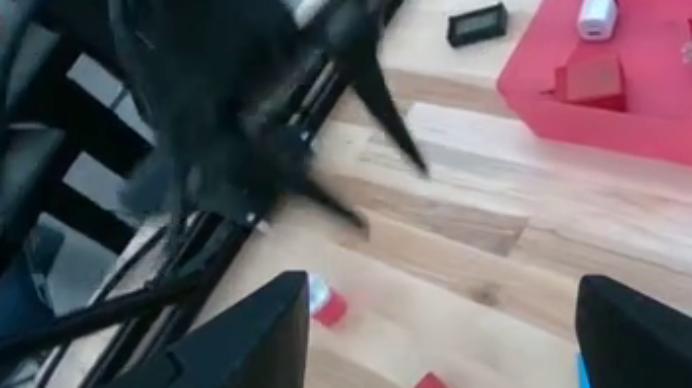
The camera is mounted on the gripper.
[request] Looking from the camera, how much further away is the point at [66, 296] than the point at [377, 180], in cm? Tell me briefly.
[reply] Estimated 126.2 cm.
[request] Looking from the camera, how much further away is the point at [503, 8] than the point at [182, 18], in cm? Tell me briefly.
[reply] Estimated 40.2 cm.
[request] Looking from the camera, how much further away is the point at [79, 377] than the point at [691, 109], in cm? Tell me briefly.
[reply] Estimated 21.5 cm.
[request] Next, the distance between the point at [79, 377] and the point at [207, 274]. Measure in cm. Tell me briefly.
[reply] About 18.9 cm, straight-line.
[request] Taking depth into account, what's the distance between the point at [66, 296] and the point at [691, 109], in cm? Tell me briefly.
[reply] Estimated: 182.3 cm.
[request] For this image, determine the depth of the point at [207, 274]. Measure in cm. Tell me briefly.
[reply] It's roughly 68.2 cm from the lens.
[request] How far are the point at [377, 180] and the point at [503, 8] from each other, in cm? Tell me briefly.
[reply] About 22.8 cm, straight-line.
